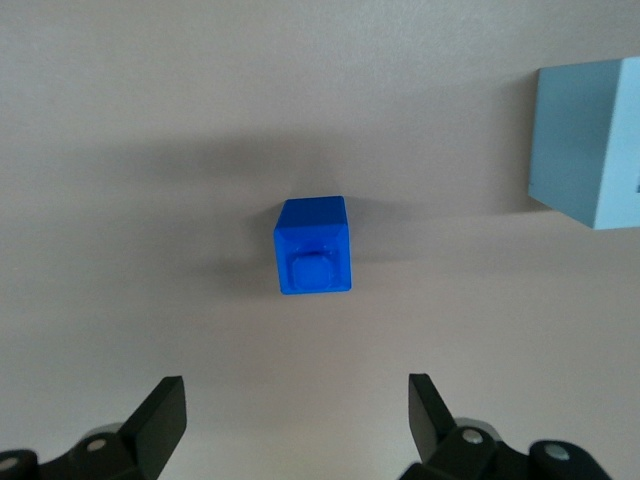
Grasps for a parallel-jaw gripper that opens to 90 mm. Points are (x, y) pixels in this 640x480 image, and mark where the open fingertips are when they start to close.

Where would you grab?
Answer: [[264, 249], [365, 242]]

